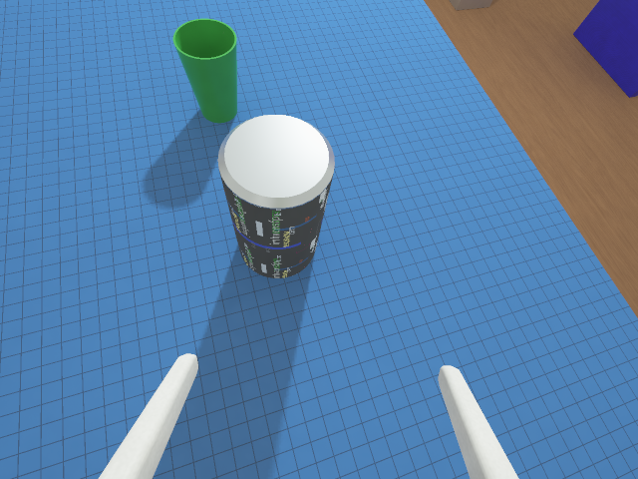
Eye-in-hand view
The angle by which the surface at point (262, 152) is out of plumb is 90°.
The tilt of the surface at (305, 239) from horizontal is 90°.
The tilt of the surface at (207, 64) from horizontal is 86°.
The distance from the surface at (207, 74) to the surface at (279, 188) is 174mm.
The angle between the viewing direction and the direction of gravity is 26°.
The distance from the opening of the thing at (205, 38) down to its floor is 76mm.
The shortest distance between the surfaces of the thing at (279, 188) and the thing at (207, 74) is 107mm.
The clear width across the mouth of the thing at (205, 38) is 48mm.
